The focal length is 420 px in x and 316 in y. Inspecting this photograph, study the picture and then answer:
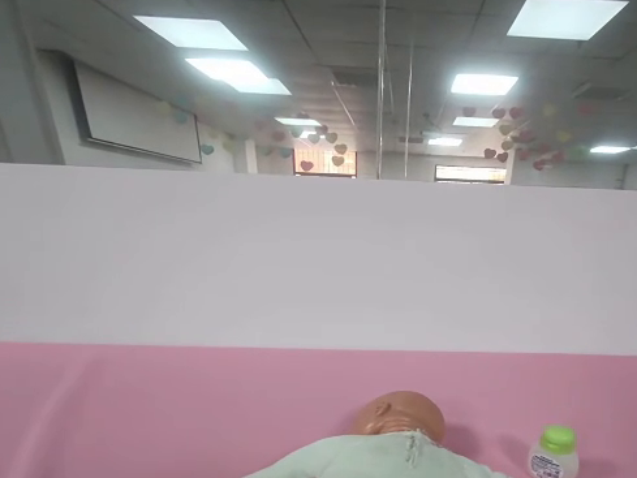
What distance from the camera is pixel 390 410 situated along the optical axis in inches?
18.36

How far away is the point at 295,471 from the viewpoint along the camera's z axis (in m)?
0.40

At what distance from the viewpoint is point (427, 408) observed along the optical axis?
1.575 feet

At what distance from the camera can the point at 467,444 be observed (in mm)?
491

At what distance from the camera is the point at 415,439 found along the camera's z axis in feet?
1.32

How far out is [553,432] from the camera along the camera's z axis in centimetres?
38.9

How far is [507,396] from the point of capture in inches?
23.99
